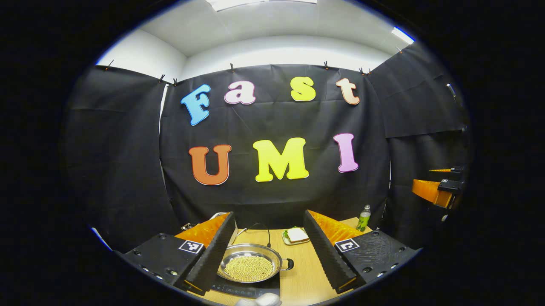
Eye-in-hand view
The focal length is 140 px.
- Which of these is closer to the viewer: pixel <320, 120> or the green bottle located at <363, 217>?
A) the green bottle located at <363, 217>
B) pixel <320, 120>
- A) the green bottle located at <363, 217>
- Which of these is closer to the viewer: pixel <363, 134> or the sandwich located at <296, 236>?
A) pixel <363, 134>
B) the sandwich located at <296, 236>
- B) the sandwich located at <296, 236>
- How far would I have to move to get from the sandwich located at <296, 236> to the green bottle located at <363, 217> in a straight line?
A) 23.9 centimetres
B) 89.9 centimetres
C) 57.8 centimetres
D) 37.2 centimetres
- D) 37.2 centimetres
